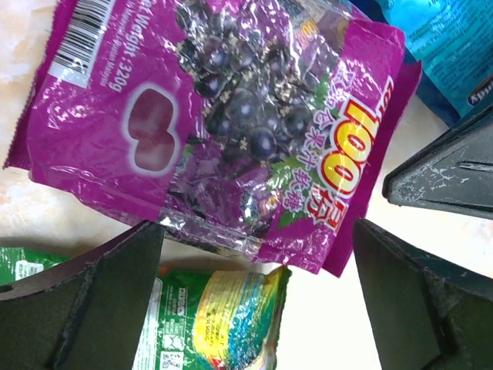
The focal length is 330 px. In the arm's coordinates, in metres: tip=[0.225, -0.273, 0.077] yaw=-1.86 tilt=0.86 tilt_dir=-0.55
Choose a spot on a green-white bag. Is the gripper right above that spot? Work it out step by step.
Green-white bag: at (221, 320)
Where the gripper would land: (254, 227)
Error right in the picture ≈ -0.011 m
Error up in the picture ≈ -0.054 m
Picture right, in the arm's axes = (cos(yaw), sin(yaw)) = (cos(-1.86), sin(-1.86)) = (-0.285, -0.958)
Picture up, in the arm's axes = (-sin(yaw), cos(yaw)) = (0.958, -0.285)
Move = error right * picture right + error up * picture up = -0.011 * (-0.285, -0.958) + (-0.054) * (0.958, -0.285) = (-0.049, 0.026) m
Goal = tip + move = (0.225, -0.273) + (-0.049, 0.026) = (0.176, -0.247) m
Length of the move = sqrt((-0.049)^2 + 0.026^2) = 0.055 m
Lined up (within 0.02 m)? 0.055 >= 0.02, so no
